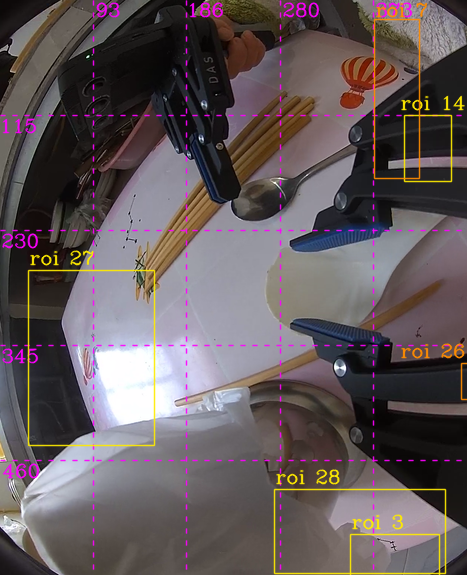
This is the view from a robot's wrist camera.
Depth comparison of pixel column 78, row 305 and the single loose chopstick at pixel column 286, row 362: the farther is pixel column 78, row 305.
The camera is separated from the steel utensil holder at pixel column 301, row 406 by 0.130 m.
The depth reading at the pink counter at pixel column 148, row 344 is 0.255 m.
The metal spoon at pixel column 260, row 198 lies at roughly 0.174 m from the camera.
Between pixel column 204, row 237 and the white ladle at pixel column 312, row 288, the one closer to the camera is the white ladle at pixel column 312, row 288.
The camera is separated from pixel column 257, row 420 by 0.116 m.
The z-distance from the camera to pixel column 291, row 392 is 0.141 m.
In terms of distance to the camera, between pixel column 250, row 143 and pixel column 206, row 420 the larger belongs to pixel column 250, row 143.
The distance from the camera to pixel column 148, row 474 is 0.046 m.
